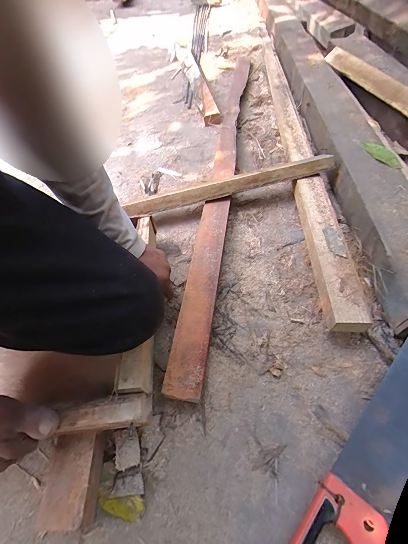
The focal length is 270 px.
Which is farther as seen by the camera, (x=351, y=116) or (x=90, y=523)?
(x=351, y=116)

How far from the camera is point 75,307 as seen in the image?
279 millimetres

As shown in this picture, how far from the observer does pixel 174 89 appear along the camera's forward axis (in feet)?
3.77

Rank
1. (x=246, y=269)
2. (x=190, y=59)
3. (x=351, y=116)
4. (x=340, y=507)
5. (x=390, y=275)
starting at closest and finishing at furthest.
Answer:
1. (x=340, y=507)
2. (x=390, y=275)
3. (x=246, y=269)
4. (x=351, y=116)
5. (x=190, y=59)

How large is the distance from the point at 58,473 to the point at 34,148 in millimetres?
422

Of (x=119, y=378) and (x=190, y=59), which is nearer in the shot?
(x=119, y=378)

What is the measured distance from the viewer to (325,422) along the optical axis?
40.6cm

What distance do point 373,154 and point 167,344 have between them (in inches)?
24.96

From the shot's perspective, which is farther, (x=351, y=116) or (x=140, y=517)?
(x=351, y=116)

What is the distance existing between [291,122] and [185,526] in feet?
3.15

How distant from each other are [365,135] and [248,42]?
3.660 feet

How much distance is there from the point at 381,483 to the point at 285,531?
136 mm

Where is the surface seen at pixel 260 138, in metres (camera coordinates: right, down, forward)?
(0.184, -0.434, 0.877)

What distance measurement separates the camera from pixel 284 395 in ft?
1.43

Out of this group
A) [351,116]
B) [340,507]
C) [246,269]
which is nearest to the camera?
[340,507]

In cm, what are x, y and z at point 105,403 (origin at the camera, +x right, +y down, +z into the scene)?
(-13.1, 17.3, 35.7)

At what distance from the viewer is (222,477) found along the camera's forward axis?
1.260 ft

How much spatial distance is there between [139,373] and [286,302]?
30.0 cm

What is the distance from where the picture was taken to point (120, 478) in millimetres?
388

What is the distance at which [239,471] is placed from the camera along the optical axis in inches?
15.23

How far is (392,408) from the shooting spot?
365 mm

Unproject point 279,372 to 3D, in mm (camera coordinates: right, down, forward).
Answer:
(126, 167, 449)

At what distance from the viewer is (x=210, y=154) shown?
0.85 m
